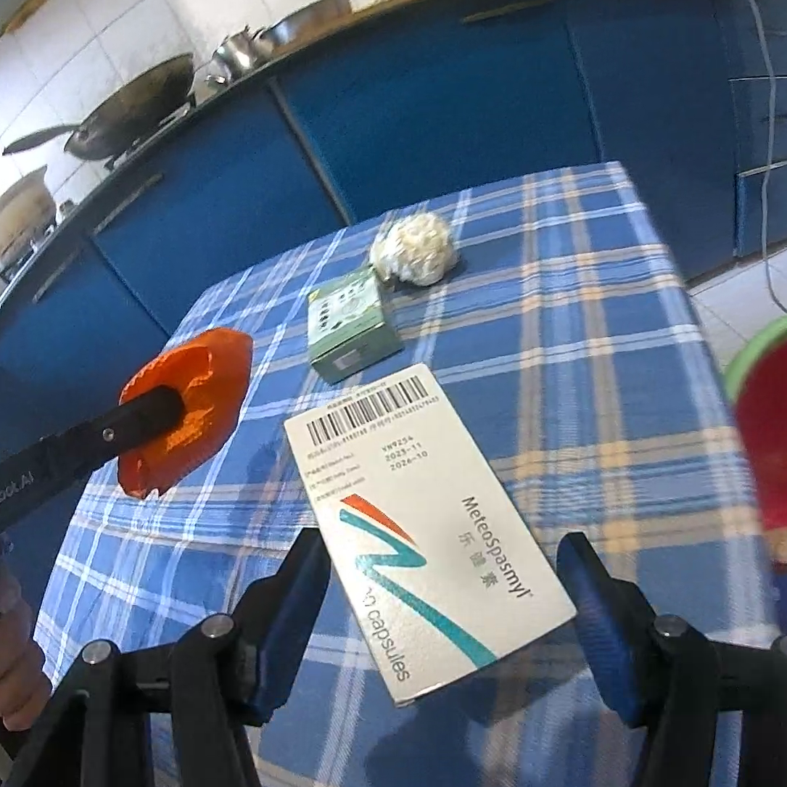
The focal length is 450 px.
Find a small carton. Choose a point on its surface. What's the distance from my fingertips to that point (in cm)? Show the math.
Where the fingertips would meet: pixel (447, 545), depth ≈ 12.9 cm
Small carton: pixel (447, 579), depth ≈ 10.2 cm
Ahead = object depth - fingertip depth = 10.2 - 12.9 = -2.7 cm
Right of the fingertips ≈ 0.0 cm
Down from the fingertips ≈ 0.1 cm
Straight-line distance = √(ahead² + right² + down²) = √((-2.7)² + 0.0² + 0.1²) = 2.7 cm
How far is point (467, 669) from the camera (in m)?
0.090
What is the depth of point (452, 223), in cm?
37.9
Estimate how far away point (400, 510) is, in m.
0.112
